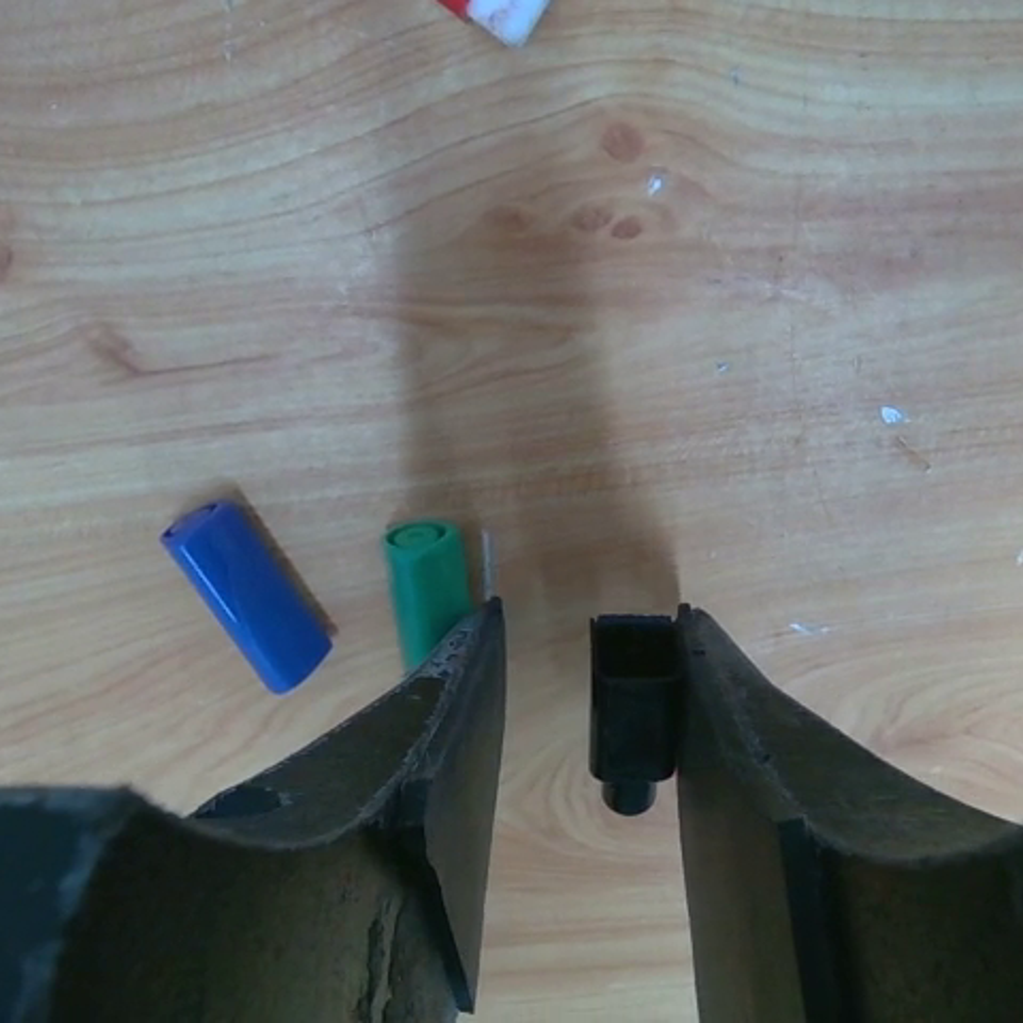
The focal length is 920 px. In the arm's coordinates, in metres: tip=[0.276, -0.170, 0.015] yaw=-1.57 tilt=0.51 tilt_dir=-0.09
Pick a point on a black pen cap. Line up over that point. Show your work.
Black pen cap: pixel (634, 700)
Where the gripper would land: (591, 628)
Offset right in the image ≈ 0.005 m
Offset up in the image ≈ 0.000 m
Image right, in the arm's axes = (cos(yaw), sin(yaw)) = (cos(-1.57), sin(-1.57)) = (0.001, -1.000)
Image up, in the arm's axes = (-sin(yaw), cos(yaw)) = (1.000, 0.001)
Move = offset right · image right + offset up · image up = 0.005 · (0.001, -1.000) + 0.000 · (1.000, 0.001) = (0.000, -0.005) m
New position = tip + move = (0.276, -0.170) + (0.000, -0.005) = (0.276, -0.175) m
Length of the move = √(0.000² + (-0.005)²) = 0.005 m
Lined up before the move (within 0.02 m)? 0.005 < 0.02, so yes
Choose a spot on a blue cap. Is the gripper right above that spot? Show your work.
Blue cap: pixel (246, 597)
Where the gripper would land: (591, 628)
Offset right in the image ≈ -0.053 m
Offset up in the image ≈ 0.007 m
Image right, in the arm's axes = (cos(yaw), sin(yaw)) = (cos(-1.57), sin(-1.57)) = (0.001, -1.000)
Image up, in the arm's axes = (-sin(yaw), cos(yaw)) = (1.000, 0.001)
Move = offset right · image right + offset up · image up = -0.053 · (0.001, -1.000) + 0.007 · (1.000, 0.001) = (0.007, 0.053) m
New position = tip + move = (0.276, -0.170) + (0.007, 0.053) = (0.283, -0.117) m
Length of the move = √(0.007² + 0.053²) = 0.053 m
Lined up (within 0.02 m)? 0.053 ≥ 0.02, so no
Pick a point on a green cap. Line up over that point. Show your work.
Green cap: pixel (425, 589)
Where the gripper would land: (591, 628)
Offset right in the image ≈ -0.026 m
Offset up in the image ≈ 0.008 m
Image right, in the arm's axes = (cos(yaw), sin(yaw)) = (cos(-1.57), sin(-1.57)) = (0.001, -1.000)
Image up, in the arm's axes = (-sin(yaw), cos(yaw)) = (1.000, 0.001)
Move = offset right · image right + offset up · image up = -0.026 · (0.001, -1.000) + 0.008 · (1.000, 0.001) = (0.008, 0.026) m
New position = tip + move = (0.276, -0.170) + (0.008, 0.026) = (0.284, -0.144) m
Length of the move = √(0.008² + 0.026²) = 0.027 m
Lined up before the move (within 0.02 m)? 0.027 ≥ 0.02, so no
